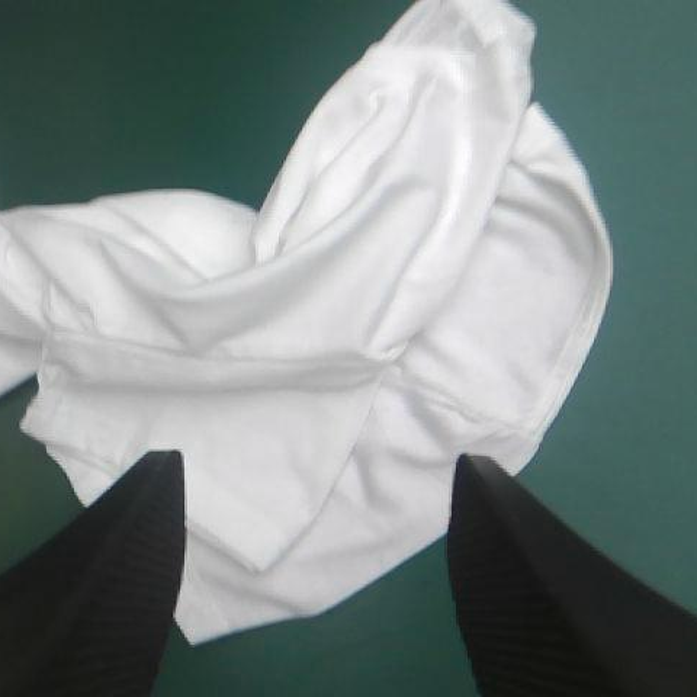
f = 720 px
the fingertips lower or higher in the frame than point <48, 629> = higher
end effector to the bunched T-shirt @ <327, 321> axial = 25.5cm
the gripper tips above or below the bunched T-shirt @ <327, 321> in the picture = below
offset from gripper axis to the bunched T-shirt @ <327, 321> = right by 0.8cm and down by 6.6cm
